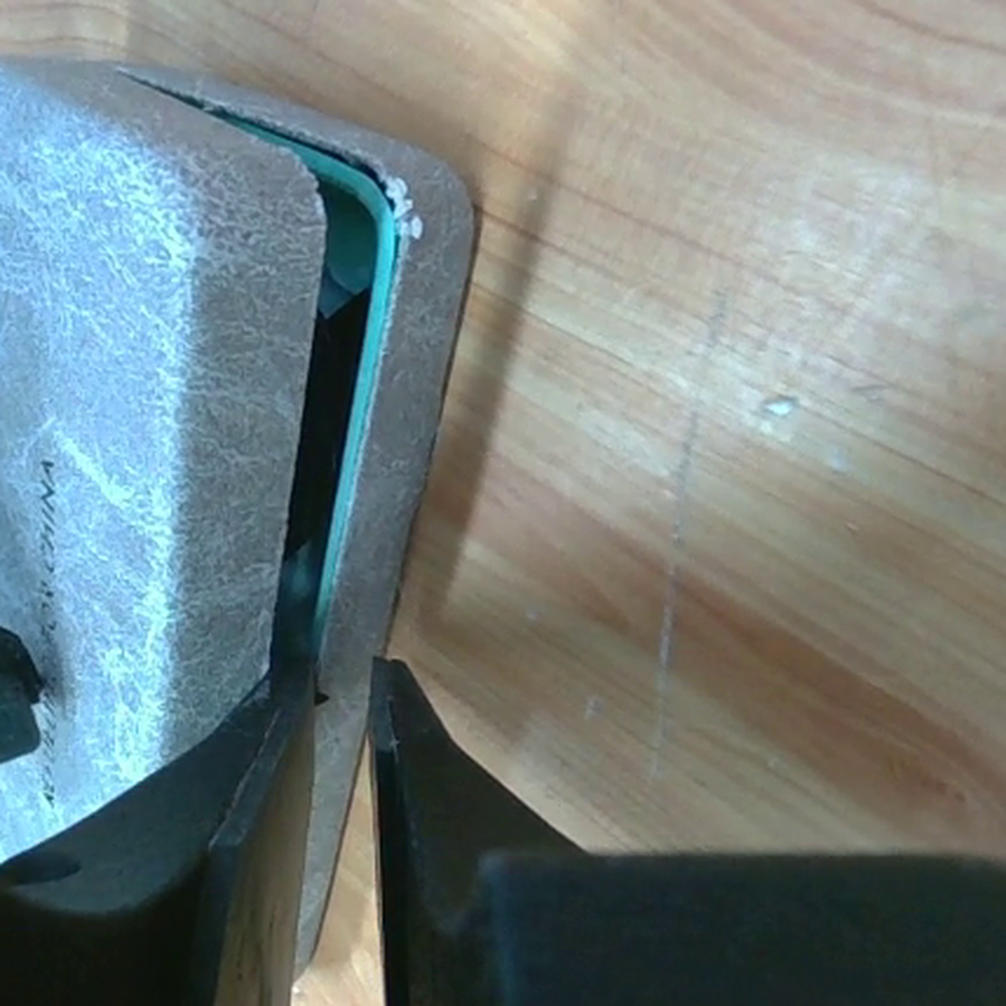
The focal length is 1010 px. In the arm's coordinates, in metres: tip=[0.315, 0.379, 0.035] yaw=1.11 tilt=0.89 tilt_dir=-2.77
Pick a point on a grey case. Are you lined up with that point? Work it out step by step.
Grey case: pixel (139, 214)
Where the gripper would land if lowered straight down: (401, 656)
Offset right in the image ~ 0.003 m
Offset up in the image ~ 0.065 m
Image right, in the arm's axes = (cos(yaw), sin(yaw)) = (cos(1.11), sin(1.11)) = (0.445, 0.896)
Image up, in the arm's axes = (-sin(yaw), cos(yaw)) = (-0.896, 0.445)
Move = offset right * image right + offset up * image up = 0.003 * (0.445, 0.896) + 0.065 * (-0.896, 0.445) = (-0.057, 0.032) m
Goal = tip + move = (0.315, 0.379) + (-0.057, 0.032) = (0.258, 0.411) m
Distance to move = sqrt((-0.057)**2 + 0.032**2) = 0.065 m
Lined up (within 0.02 m)? 0.065 >= 0.02, so no
